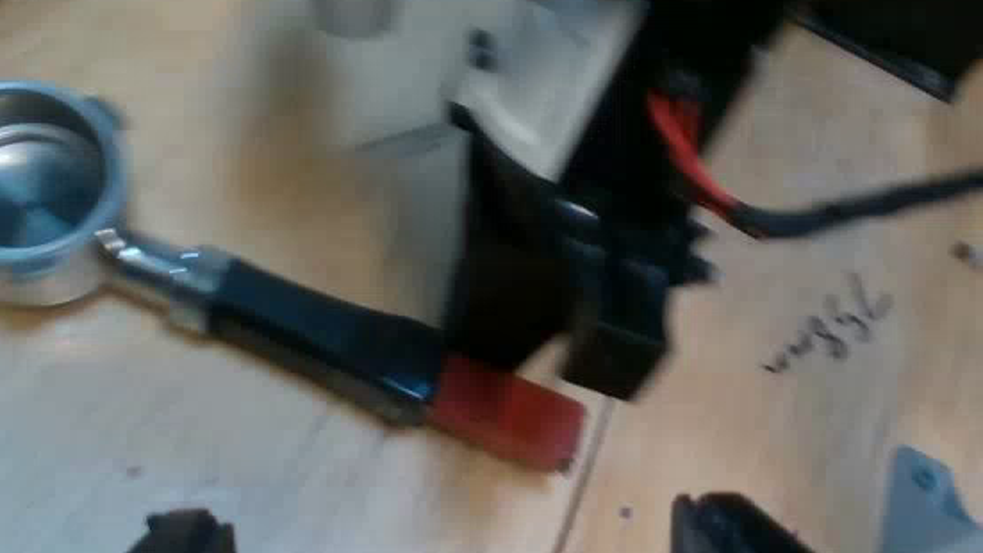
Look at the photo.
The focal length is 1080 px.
Q: What's the real length of the dark handle located at [379, 359], longest dimension? In meters, please.
A: 0.070
Q: What would you say the width of the dark handle located at [379, 359] is? In meters, please.
A: 0.025
